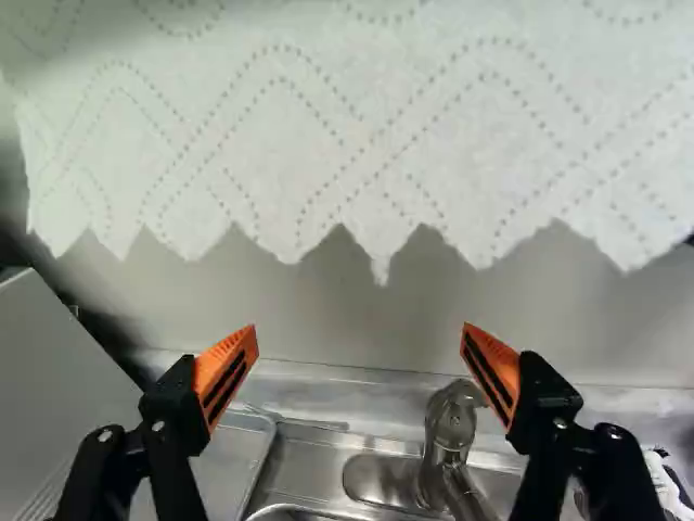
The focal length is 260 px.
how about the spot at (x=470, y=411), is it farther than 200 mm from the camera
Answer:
yes
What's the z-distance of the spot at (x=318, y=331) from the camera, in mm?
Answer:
about 374 mm
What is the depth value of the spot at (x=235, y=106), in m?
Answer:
about 0.09 m
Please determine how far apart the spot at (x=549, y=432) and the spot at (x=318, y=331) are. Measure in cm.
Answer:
about 30 cm
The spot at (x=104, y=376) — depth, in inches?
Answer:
about 15 in
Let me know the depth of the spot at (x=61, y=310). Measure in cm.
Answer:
about 32 cm
